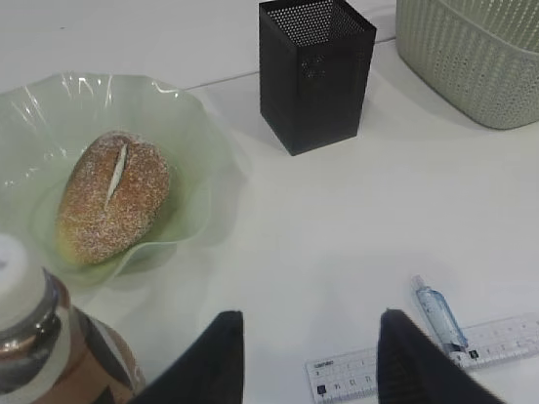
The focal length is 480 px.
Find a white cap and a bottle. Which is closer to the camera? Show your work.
White cap: at (16, 273), depth ≈ 15.3 cm
Bottle: at (63, 370), depth ≈ 18.6 cm
Comparison: 15.3 < 18.6
Closer: white cap
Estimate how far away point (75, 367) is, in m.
0.190
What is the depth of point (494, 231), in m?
0.391
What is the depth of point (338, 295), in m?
0.345
